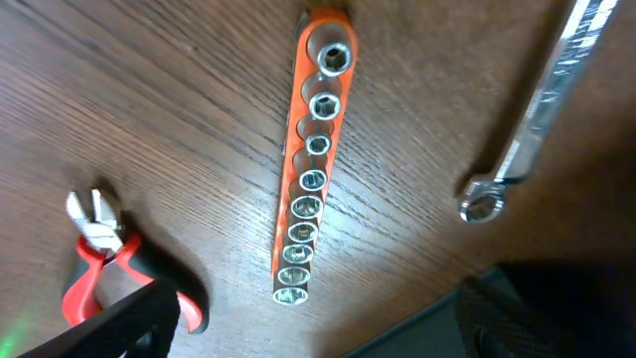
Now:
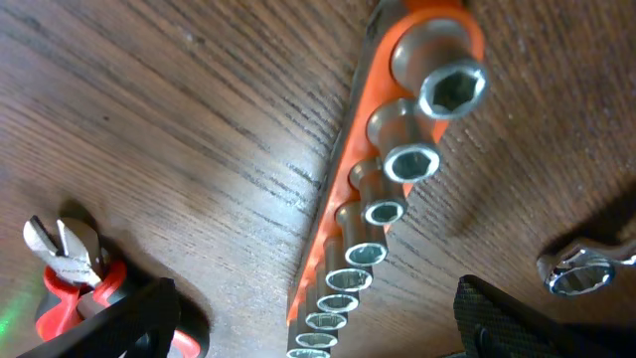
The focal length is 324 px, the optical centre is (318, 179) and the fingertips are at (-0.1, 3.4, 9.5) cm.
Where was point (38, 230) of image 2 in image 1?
[78, 200]
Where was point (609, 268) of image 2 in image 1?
[499, 195]
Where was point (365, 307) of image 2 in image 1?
[335, 263]
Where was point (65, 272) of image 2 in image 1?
[94, 239]
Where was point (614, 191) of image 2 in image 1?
[484, 136]
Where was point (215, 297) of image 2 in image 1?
[212, 265]
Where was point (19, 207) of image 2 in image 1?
[60, 188]
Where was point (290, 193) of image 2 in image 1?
[263, 157]
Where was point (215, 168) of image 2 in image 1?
[208, 140]
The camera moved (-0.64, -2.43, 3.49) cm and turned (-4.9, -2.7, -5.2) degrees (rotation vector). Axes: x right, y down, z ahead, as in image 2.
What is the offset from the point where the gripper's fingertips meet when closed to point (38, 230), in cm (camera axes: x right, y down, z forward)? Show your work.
Same point in image 1: (78, 200)
Lens distortion: small
Without the rotation = (78, 200) rotated by (4.9, 2.7, 5.2) degrees = (101, 152)
Disparity in y = 152 - 230 = -78 px
Pixels from centre = 152 - 179 = -27 px
Depth = (focal length × move down - pixels from centre × move ahead) / disparity = (324 × (-2.43) - (-27) × 3.49) / (-78) = (-787.32 - (-94.23)) / (-78) = -693.09 / (-78) = 8.9 cm
Right of the camera = (x - centre x) × depth / focal length = (38 - 318) × 8.9 / 324 = -7.7 cm
Down from the camera = (y - centre y) × depth / focal length = (230 - 179) × 8.9 / 324 = 1.4 cm
From the fingertips = (right, down, depth) - fingertips = (-7.7, 1.4, 8.9) - (-0.1, 3.4, 9.5) = (-7.6, -2.0, -0.6) cm
Between the fingers? no
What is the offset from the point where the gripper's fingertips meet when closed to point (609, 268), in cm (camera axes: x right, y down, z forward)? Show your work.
Same point in image 1: (499, 195)
Lens distortion: small
Without the rotation = (499, 195) rotated by (4.9, 2.7, 5.2) degrees = (518, 185)
Disparity in x = 518 - 609 = -91 px
Pixels from centre = 518 - 318 = 200 px
Depth = (focal length × move right - pixels from centre × move ahead) / disparity = (324 × (-0.64) - 200 × 3.49) / (-91) = (-207.36 - 698) / (-91) = -905.36 / (-91) = 9.9 cm
Right of the camera ≈ 9.1 cm
Down from the camera ≈ 2.8 cm
From the fingertips = (right, down, depth) - fingertips = (9.1, 2.8, 9.9) - (-0.1, 3.4, 9.5) = (9.2, -0.6, 0.4) cm
Between the fingers? no
